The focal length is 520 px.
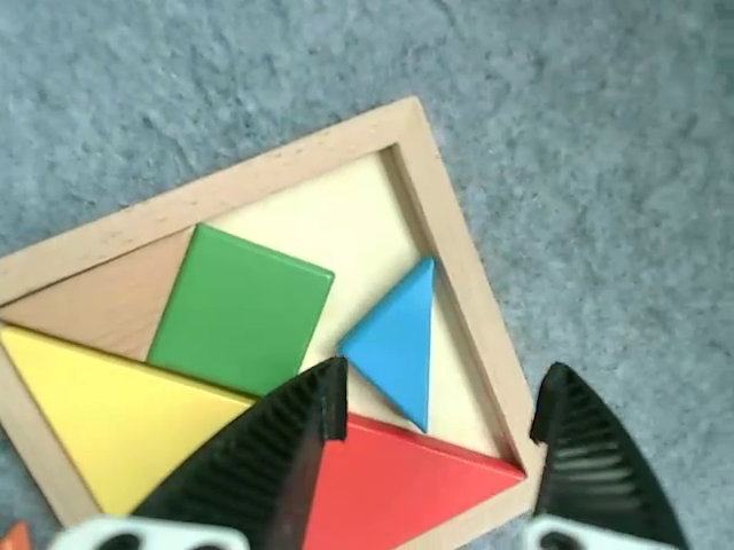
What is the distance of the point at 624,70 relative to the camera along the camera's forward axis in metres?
0.15

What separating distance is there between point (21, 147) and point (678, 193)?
0.587 ft

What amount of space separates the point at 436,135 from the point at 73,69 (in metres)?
0.09

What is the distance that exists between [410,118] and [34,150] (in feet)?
0.29

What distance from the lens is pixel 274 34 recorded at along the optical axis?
0.13 meters

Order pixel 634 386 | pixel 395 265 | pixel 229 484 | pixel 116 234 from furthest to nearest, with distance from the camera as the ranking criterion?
pixel 634 386
pixel 395 265
pixel 116 234
pixel 229 484

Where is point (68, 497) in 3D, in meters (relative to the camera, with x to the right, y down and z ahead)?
(-0.075, 0.053, 0.124)

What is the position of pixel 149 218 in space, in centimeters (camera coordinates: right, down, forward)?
(-5.4, -1.3, 12.1)

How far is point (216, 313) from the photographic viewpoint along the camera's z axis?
0.407ft

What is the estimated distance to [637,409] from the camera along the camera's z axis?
0.16 metres

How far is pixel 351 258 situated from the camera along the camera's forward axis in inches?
5.42

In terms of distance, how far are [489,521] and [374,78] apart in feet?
0.41

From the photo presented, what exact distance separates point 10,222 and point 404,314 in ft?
0.32

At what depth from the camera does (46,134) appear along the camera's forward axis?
0.399ft

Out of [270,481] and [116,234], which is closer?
[270,481]

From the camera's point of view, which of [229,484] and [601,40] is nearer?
[229,484]

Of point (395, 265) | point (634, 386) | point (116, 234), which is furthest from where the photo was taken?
point (634, 386)

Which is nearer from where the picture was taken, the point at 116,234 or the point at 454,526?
the point at 116,234

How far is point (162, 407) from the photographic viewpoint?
12.5cm

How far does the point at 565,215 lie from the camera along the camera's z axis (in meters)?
0.15

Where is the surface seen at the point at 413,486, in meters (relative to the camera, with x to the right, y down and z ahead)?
(0.009, 0.057, 0.141)

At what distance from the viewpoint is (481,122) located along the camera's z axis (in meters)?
0.14

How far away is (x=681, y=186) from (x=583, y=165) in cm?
3.4
